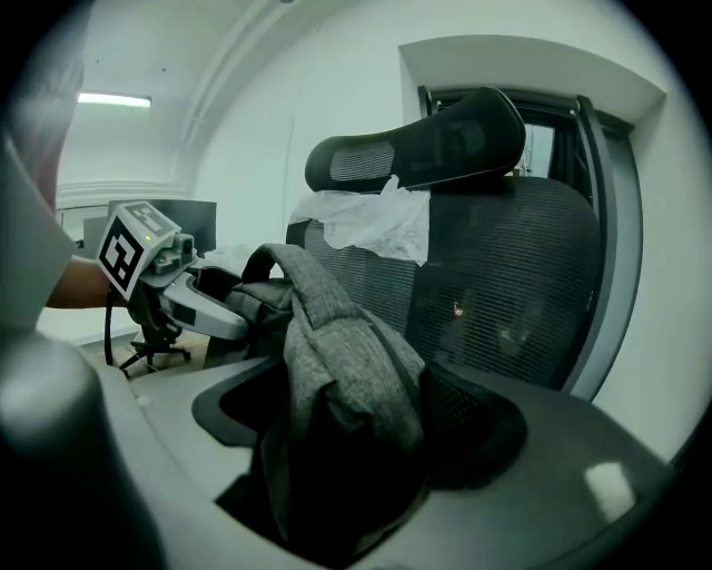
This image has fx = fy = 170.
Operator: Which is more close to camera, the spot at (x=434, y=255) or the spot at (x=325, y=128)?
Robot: spot at (x=434, y=255)
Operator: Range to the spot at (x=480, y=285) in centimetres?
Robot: 15.4
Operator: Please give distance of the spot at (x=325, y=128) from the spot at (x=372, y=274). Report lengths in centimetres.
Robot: 65.4
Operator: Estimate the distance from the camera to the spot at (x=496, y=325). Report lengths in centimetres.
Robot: 14.2
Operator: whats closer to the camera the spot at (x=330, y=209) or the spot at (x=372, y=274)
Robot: spot at (x=372, y=274)
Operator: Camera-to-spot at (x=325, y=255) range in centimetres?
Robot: 29.1
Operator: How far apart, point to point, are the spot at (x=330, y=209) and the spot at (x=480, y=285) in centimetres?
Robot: 25.2
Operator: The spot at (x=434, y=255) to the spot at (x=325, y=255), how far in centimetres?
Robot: 17.9
